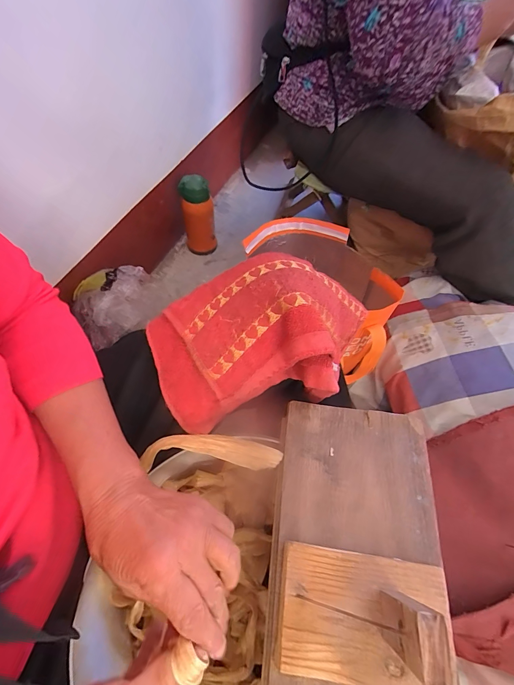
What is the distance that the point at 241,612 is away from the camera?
15.89 inches

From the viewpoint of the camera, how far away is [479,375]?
531mm

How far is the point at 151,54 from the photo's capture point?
0.815 meters

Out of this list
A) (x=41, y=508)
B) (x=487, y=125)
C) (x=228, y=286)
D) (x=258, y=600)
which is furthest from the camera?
(x=487, y=125)

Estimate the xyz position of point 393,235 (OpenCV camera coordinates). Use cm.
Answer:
(34.5, -27.2, 82.9)

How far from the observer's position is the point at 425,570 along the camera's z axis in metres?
0.293

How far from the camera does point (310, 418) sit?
378mm

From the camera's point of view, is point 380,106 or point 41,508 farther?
point 380,106

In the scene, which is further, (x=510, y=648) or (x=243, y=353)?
(x=510, y=648)

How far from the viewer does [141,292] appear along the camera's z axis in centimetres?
66.8

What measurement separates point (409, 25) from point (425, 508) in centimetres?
60.9

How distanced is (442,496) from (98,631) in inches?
20.19

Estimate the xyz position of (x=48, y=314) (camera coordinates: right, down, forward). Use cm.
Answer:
(-18.9, -2.6, 29.6)

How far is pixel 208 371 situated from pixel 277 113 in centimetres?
67.3

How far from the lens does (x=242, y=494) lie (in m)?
0.433

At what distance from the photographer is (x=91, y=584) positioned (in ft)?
1.071

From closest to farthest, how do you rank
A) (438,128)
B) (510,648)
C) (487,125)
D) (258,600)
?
(258,600), (510,648), (487,125), (438,128)

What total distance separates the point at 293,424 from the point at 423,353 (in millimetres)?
352

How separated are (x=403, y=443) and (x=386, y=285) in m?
0.283

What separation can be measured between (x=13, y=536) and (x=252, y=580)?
10.68 inches

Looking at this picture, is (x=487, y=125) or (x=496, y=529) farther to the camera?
(x=487, y=125)

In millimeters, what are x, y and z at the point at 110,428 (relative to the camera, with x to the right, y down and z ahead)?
(-129, 76, 288)

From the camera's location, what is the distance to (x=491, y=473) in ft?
1.630
